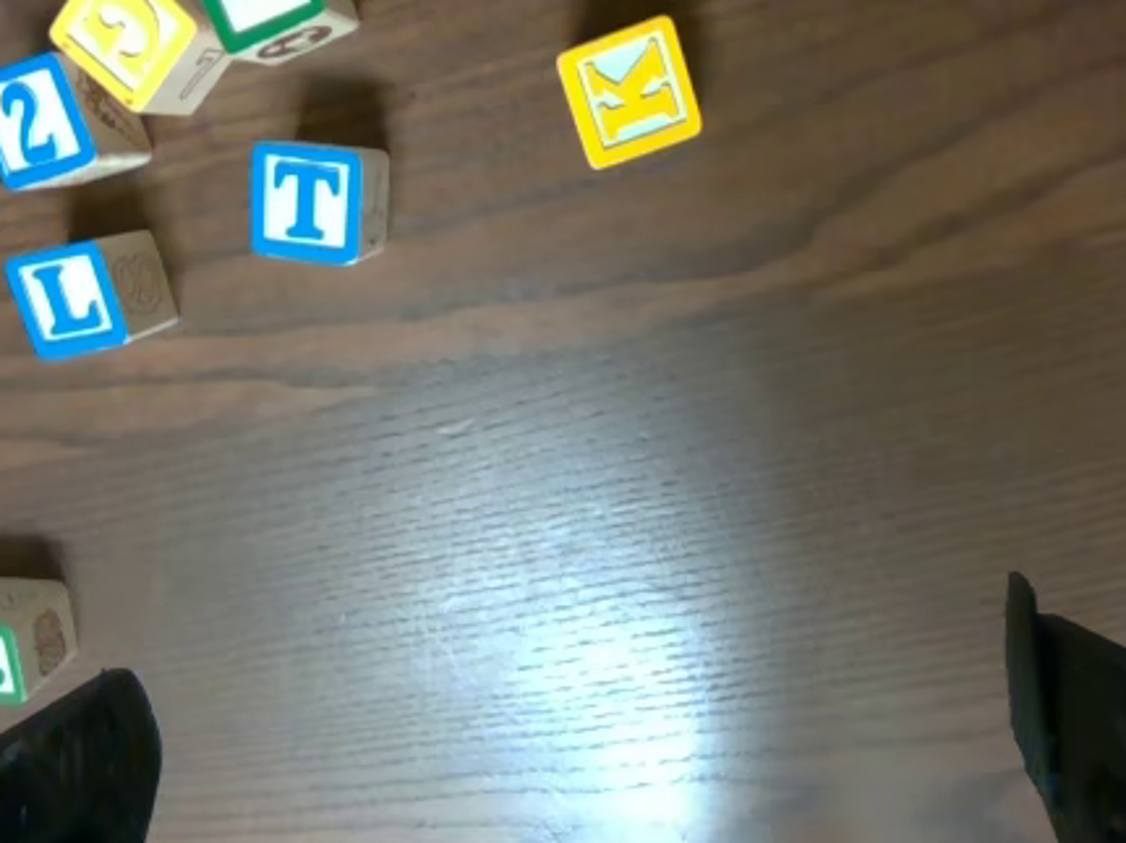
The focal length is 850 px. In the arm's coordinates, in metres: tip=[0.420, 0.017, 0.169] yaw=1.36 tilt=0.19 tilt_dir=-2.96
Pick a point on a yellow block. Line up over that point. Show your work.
Yellow block: at (124, 30)
Going straight down, the gripper lands at: (599, 374)
Offset right in the image ≈ -0.125 m
Offset up in the image ≈ 0.097 m
Image right, in the arm's axes = (cos(yaw), sin(yaw)) = (cos(1.36), sin(1.36)) = (0.209, 0.978)
Image up, in the arm's axes = (-sin(yaw), cos(yaw)) = (-0.978, 0.209)
Move = offset right * image right + offset up * image up = -0.125 * (0.209, 0.978) + 0.097 * (-0.978, 0.209) = (-0.121, -0.102) m
Goal = tip + move = (0.420, 0.017) + (-0.121, -0.102) = (0.299, -0.085) m
Distance to move = sqrt((-0.121)^2 + (-0.102)^2) = 0.158 m
Lined up already (within 0.02 m)? 0.158 >= 0.02, so no
